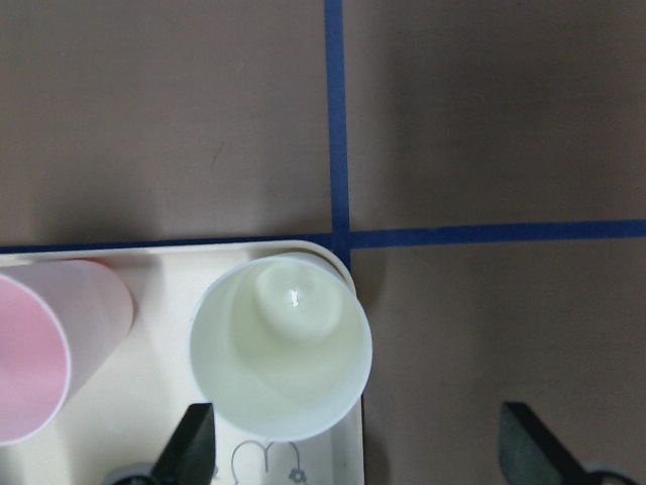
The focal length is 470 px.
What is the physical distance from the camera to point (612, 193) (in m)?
0.245

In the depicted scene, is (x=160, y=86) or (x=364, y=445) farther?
(x=364, y=445)

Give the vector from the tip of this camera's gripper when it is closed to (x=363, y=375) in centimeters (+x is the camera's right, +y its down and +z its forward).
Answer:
(0.4, 0.1, 4.6)

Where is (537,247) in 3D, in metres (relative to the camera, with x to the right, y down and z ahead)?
(0.112, 0.003, 0.249)

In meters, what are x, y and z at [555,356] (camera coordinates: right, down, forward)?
(0.125, 0.063, 0.256)

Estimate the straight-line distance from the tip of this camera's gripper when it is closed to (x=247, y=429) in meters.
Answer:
0.068

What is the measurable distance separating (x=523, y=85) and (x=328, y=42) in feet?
0.335

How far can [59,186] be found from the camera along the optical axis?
0.824 ft

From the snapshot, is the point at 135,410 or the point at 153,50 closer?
the point at 153,50

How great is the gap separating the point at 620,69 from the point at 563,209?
7.6 centimetres

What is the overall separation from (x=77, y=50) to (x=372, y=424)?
25.7 centimetres

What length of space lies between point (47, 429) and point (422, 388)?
215mm

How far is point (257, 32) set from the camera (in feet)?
0.785

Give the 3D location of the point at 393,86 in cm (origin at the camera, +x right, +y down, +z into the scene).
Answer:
(3.4, -8.0, 24.1)

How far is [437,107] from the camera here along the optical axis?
24.1cm

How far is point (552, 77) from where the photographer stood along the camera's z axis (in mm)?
238

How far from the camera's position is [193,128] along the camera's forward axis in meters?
0.246

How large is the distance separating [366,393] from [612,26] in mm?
230

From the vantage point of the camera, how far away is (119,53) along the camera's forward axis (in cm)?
24.2

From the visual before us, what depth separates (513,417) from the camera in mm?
136

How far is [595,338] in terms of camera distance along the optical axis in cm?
25.4

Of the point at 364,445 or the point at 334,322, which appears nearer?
the point at 334,322

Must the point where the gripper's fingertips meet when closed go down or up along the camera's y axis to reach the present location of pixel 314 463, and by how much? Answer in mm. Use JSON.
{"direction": "down", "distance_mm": 67}

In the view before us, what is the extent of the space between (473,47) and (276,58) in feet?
0.332

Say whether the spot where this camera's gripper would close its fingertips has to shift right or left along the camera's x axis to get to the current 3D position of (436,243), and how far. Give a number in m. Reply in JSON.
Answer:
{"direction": "right", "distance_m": 0.046}
